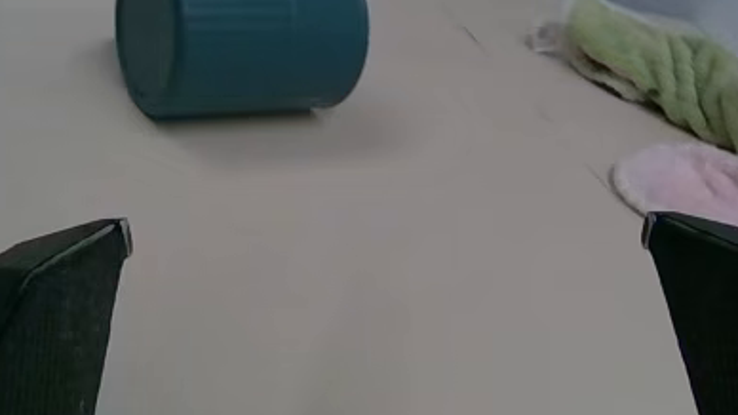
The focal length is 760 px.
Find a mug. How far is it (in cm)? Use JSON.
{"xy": [242, 33], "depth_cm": 31.8}
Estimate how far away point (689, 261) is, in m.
0.09
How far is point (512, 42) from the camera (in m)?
0.62
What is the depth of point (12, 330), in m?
0.07
